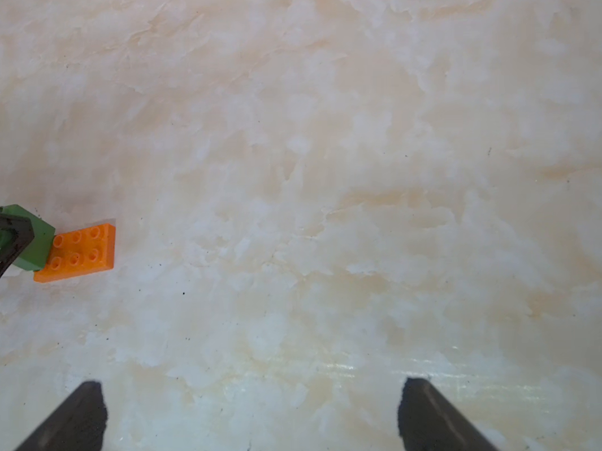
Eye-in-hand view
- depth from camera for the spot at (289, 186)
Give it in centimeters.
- 27.1 centimeters
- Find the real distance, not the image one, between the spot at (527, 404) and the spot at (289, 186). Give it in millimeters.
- 171 millimeters
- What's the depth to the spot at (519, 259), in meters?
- 0.236 meters
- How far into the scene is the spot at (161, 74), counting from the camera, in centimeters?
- 32.4 centimeters
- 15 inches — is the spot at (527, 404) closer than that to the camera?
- yes
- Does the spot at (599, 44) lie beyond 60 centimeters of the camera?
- no
